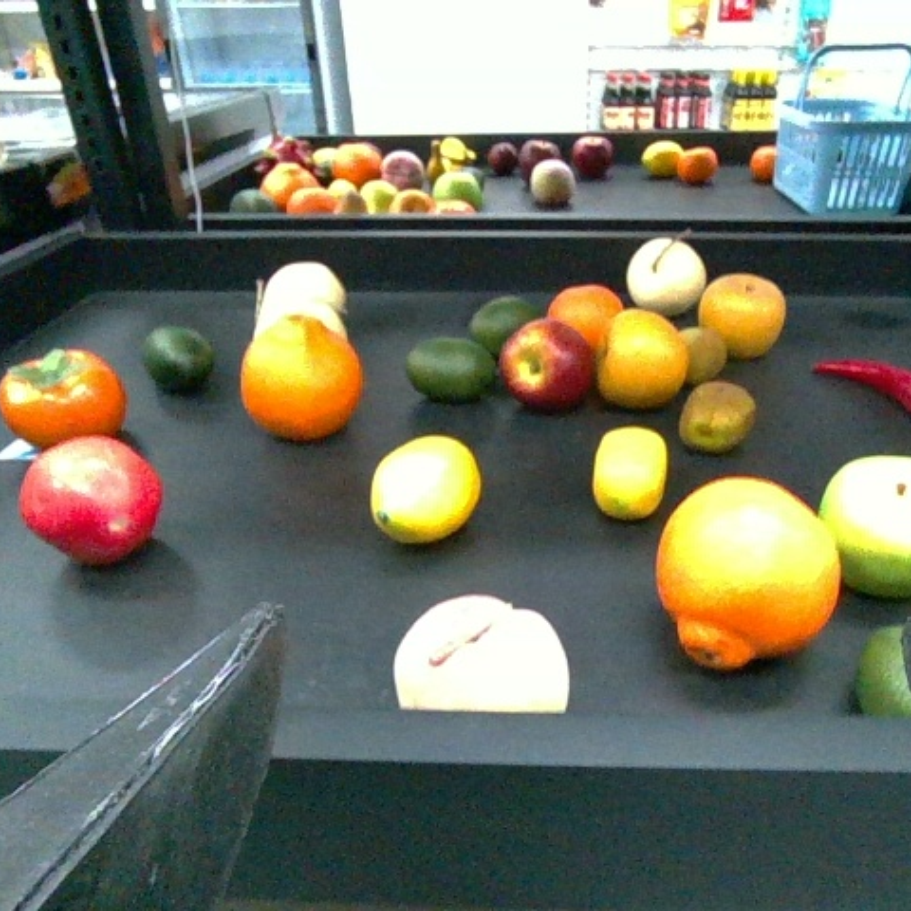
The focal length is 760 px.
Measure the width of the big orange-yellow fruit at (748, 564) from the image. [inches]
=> The estimated width of the big orange-yellow fruit at (748, 564) is 3.8in.
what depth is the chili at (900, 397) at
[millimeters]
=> The distance from the camera to the chili at (900, 397) is 685mm.
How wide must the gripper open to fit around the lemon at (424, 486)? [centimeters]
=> The estimated width of the lemon at (424, 486) is 7.4cm.
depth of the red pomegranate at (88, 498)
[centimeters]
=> The red pomegranate at (88, 498) has a depth from the camera of 46.3cm.
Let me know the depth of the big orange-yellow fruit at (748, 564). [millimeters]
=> From the lens, the big orange-yellow fruit at (748, 564) is about 376mm away.
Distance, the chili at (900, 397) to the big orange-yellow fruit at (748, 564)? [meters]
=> Going straight from the chili at (900, 397) to the big orange-yellow fruit at (748, 564) covers 0.401m.
